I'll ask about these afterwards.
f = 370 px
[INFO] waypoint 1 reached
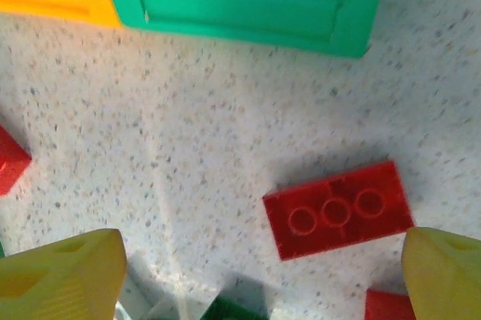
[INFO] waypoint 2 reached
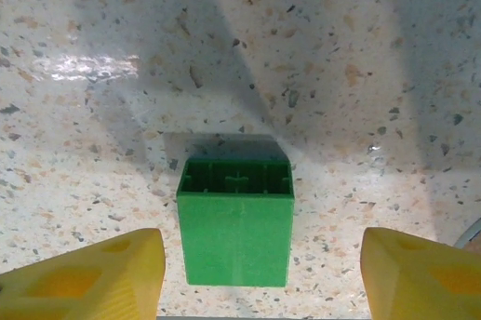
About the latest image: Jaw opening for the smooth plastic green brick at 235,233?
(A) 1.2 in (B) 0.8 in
A
